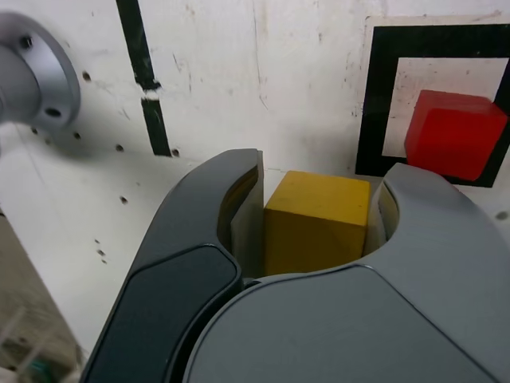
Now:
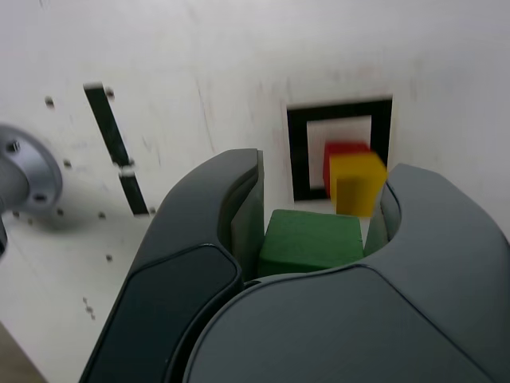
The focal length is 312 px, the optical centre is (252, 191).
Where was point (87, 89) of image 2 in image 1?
out of view
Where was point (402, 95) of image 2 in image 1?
out of view
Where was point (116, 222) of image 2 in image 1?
[134, 158]
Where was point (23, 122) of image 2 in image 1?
[41, 14]
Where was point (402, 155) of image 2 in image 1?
out of view
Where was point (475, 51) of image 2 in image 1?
out of view
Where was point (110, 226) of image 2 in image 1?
[128, 162]
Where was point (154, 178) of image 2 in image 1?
[182, 109]
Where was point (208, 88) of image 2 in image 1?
out of view
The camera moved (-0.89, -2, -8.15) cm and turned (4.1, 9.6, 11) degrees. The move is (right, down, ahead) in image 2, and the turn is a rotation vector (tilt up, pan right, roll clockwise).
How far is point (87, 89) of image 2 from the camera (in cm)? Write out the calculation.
Same point in image 1: out of view, so can't triangulate
Depth ~ 29.5 cm
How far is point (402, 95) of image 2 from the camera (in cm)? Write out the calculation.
Same point in image 1: out of view, so can't triangulate
Depth ~ 28.0 cm
